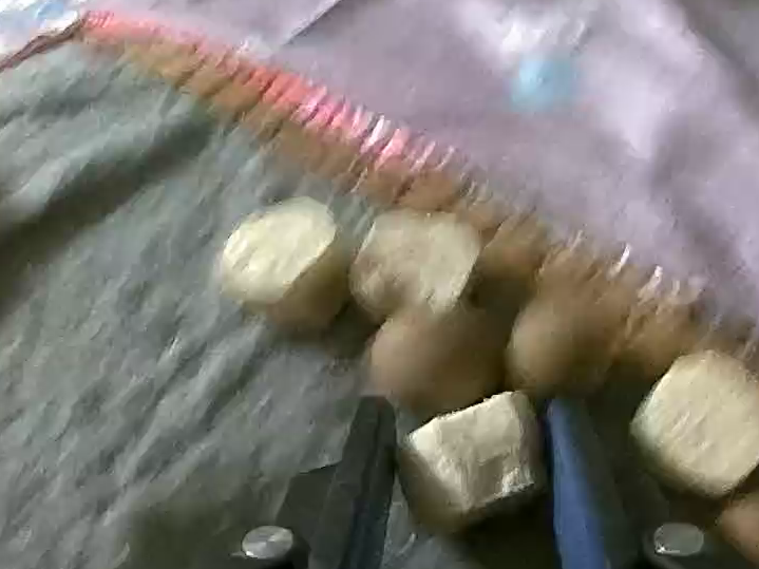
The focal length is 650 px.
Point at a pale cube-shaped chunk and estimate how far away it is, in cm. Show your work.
Pixel: (474, 460)
Endpoints: (404, 491), (543, 439)
Size in pixels = sqrt((543 - 404)**2 + (491 - 439)**2) = 148 px
True size ~ 2.5 cm
Distance = focal length * true size / size in pixels = 650 * 2.5 / 148 = 11.0 cm
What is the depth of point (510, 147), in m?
0.183
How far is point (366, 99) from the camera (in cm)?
19.6
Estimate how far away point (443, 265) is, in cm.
13.9
